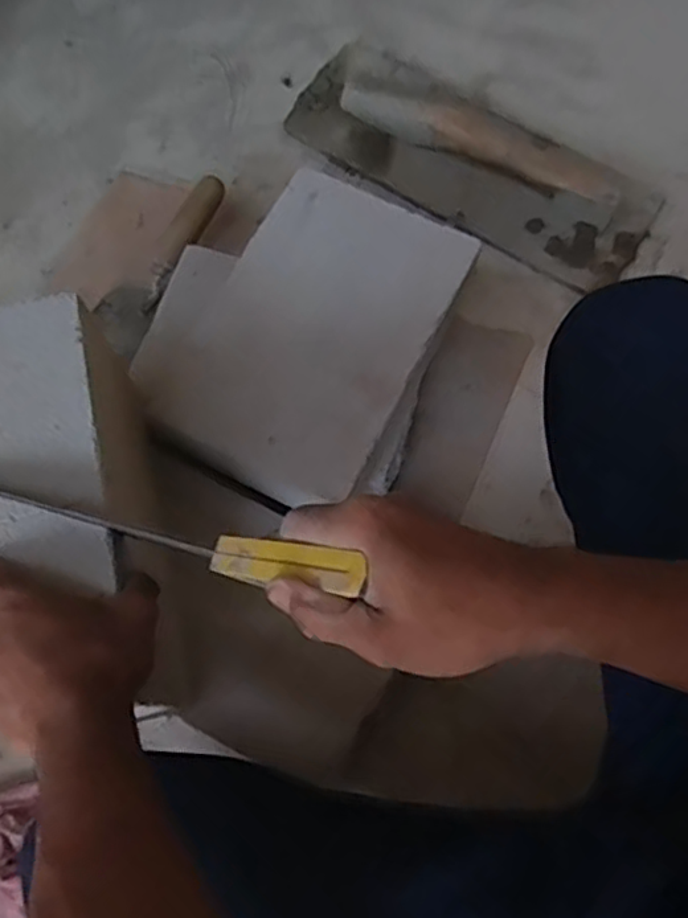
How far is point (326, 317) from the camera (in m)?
0.665
